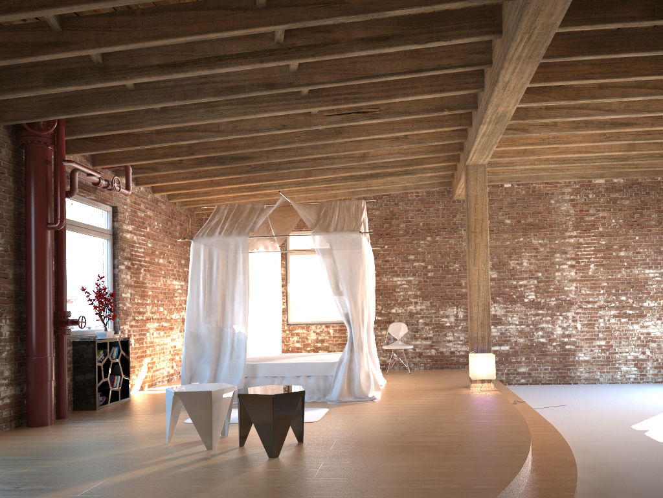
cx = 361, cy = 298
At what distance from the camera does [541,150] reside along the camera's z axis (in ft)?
28.5

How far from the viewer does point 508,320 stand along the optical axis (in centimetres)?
1047

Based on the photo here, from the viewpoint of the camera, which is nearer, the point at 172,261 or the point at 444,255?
the point at 172,261

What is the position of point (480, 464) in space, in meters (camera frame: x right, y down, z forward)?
(0.86, 1.18, 4.07)

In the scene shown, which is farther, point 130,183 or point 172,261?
point 172,261

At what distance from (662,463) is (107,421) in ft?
18.0

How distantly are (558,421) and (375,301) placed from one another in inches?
177

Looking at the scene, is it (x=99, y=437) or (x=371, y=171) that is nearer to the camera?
(x=99, y=437)

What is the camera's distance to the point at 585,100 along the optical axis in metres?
6.37

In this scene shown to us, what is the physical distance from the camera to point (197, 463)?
428 centimetres

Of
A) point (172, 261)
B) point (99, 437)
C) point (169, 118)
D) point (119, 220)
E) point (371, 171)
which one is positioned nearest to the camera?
point (99, 437)

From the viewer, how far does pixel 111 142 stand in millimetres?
6847

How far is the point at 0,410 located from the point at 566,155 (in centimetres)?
804

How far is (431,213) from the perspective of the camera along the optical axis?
34.9 ft

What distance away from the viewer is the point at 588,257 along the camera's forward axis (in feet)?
34.0

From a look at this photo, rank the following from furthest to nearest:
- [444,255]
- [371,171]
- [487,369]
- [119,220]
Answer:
[444,255]
[371,171]
[119,220]
[487,369]

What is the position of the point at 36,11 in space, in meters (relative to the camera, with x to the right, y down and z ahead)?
(-2.19, -1.93, 3.85)

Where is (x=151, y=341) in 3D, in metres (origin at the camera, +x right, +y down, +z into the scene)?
(-3.30, 0.68, 9.04)

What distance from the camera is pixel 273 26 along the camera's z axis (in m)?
4.29

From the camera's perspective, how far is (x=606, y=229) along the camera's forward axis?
10.4m

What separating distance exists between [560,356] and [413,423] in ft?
18.7

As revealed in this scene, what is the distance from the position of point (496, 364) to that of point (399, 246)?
9.25 feet

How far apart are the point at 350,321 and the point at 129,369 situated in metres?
3.11
